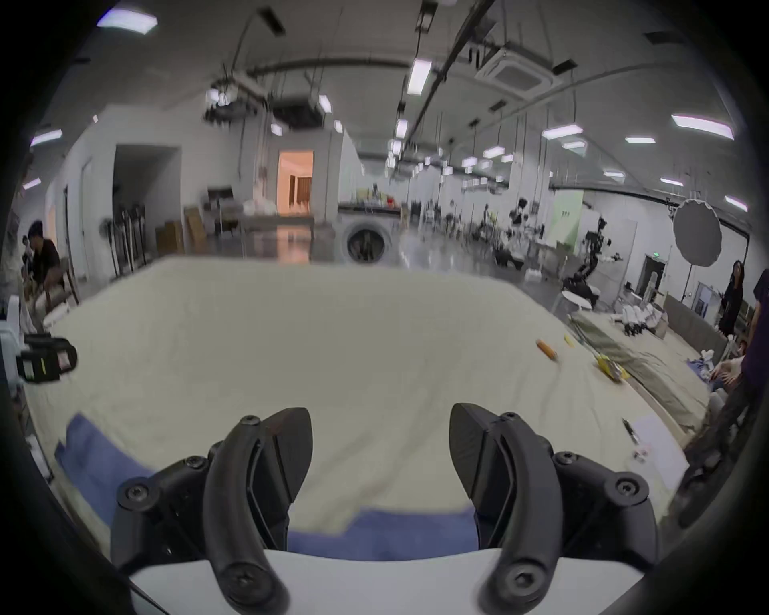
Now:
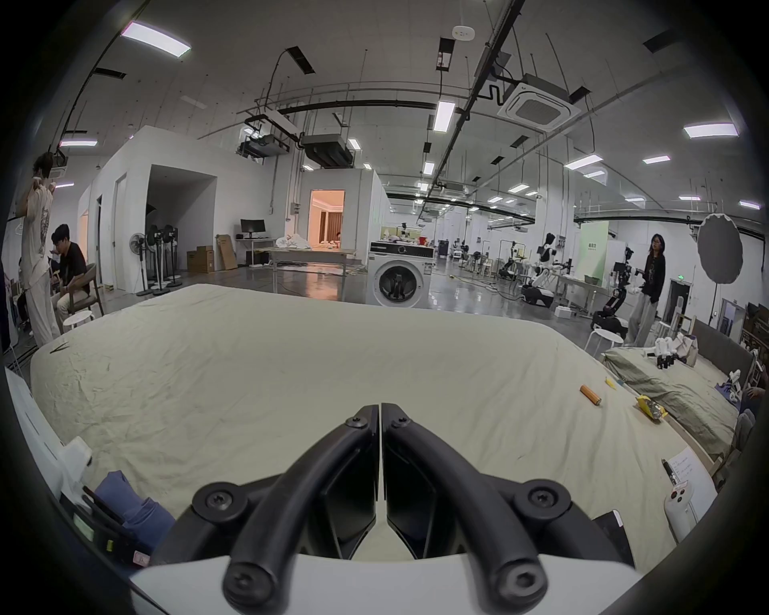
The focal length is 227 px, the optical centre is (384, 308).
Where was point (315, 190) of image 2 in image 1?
[283, 151]
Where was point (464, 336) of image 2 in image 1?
[424, 292]
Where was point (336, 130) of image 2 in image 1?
[306, 91]
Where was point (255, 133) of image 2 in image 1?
[221, 98]
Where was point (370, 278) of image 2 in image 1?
[338, 242]
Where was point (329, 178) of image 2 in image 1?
[297, 139]
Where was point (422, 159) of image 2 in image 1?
[395, 119]
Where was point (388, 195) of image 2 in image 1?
[359, 155]
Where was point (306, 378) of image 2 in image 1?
[272, 334]
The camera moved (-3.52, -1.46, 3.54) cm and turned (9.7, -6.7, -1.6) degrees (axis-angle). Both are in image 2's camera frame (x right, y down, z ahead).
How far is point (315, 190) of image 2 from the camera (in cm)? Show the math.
In image 1: (283, 151)
Lens distortion: too large to triangulate
Depth by eye ~ 644.6 cm
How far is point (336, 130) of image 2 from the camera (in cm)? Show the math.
In image 1: (306, 91)
Lens distortion: too large to triangulate
Depth by eye ~ 669.1 cm
